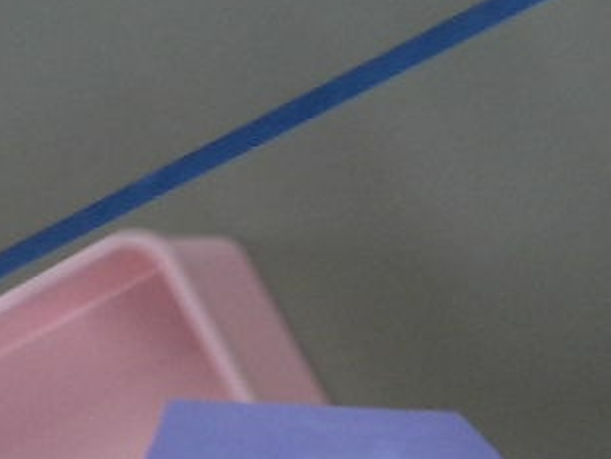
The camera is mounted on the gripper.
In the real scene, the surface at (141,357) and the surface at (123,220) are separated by 5.6 cm, point to point.
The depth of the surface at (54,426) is 37.9 cm.
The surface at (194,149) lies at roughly 36.0 cm from the camera.
